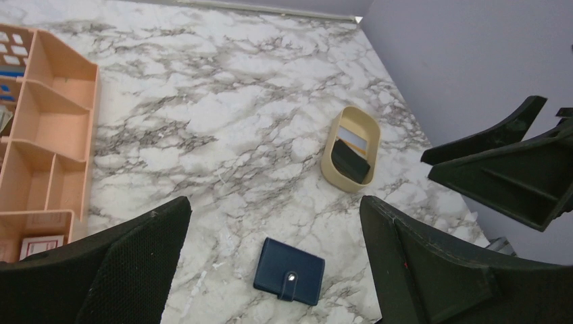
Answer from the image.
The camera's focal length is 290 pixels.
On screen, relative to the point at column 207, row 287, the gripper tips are higher.
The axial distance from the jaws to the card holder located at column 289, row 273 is 7.4 centimetres.
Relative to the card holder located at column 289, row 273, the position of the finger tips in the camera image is higher.
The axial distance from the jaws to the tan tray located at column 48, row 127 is 20.0 centimetres.
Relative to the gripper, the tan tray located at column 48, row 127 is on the left.
